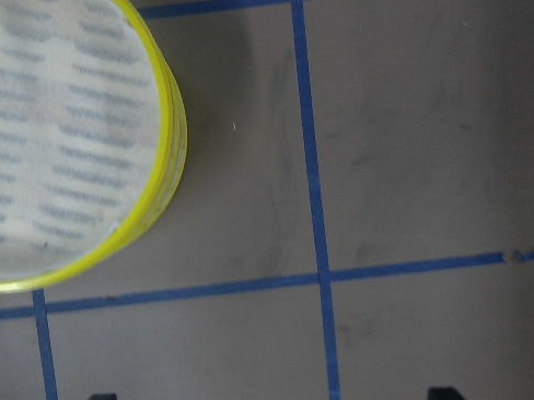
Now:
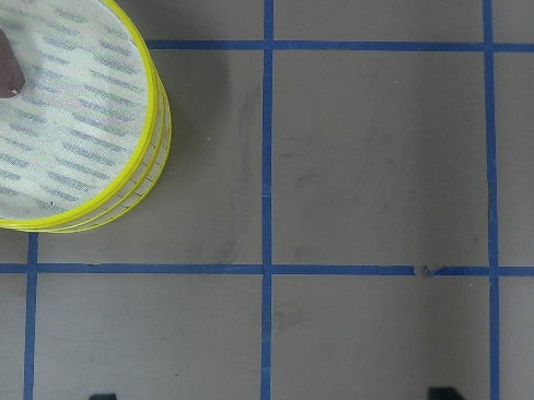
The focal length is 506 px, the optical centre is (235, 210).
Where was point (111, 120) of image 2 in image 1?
[111, 129]
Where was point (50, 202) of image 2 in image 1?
[46, 244]
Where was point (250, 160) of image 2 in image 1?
[288, 146]
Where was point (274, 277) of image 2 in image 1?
[333, 285]
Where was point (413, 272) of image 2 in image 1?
[502, 260]
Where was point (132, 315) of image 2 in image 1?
[169, 350]
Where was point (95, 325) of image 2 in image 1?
[127, 367]
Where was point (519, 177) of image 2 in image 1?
out of view
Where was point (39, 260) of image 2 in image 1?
[47, 299]
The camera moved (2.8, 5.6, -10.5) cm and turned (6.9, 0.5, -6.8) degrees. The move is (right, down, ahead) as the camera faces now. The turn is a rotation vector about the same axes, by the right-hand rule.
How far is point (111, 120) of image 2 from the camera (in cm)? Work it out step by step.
In image 1: (111, 129)
Lens distortion: small
With the camera's turn undone = (111, 129) rotated by (-6.9, -0.5, 6.8) degrees = (115, 176)
Shift in y = 176 - 120 = 56 px
Pixels from centre = 176 - 210 = -34 px
Depth = (focal length * move down - pixels from centre * move ahead) / shift = (506 * 5.6 - (-34) * (-10.5)) / 56 = (2833.6 - 357) / 56 = 2476.6 / 56 = 44.2 cm
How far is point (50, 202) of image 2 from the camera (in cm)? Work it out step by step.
In image 1: (46, 244)
Lens distortion: small
With the camera's turn undone = (46, 244) rotated by (-6.9, -0.5, 6.8) degrees = (32, 283)
Shift in y = 283 - 202 = 81 px
Pixels from centre = 283 - 210 = 73 px
Depth = (focal length * move down - pixels from centre * move ahead) / shift = (506 * 5.6 - 73 * (-10.5)) / 81 = (2833.6 - (-766.5)) / 81 = 3600.1 / 81 = 44.4 cm
